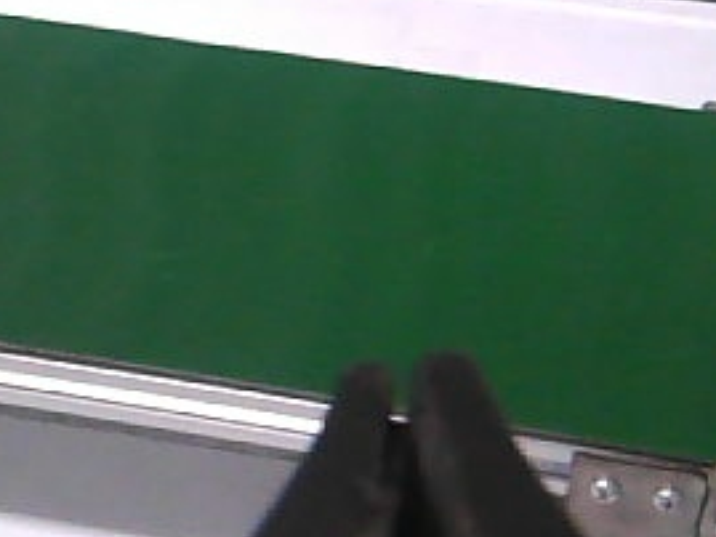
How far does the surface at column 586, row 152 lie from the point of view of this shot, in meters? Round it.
0.42
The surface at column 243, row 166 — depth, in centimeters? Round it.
41
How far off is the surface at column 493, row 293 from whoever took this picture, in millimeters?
374
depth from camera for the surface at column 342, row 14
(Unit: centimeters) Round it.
60
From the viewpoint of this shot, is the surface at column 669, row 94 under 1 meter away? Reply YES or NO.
YES
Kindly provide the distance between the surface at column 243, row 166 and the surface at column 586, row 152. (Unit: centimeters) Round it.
11
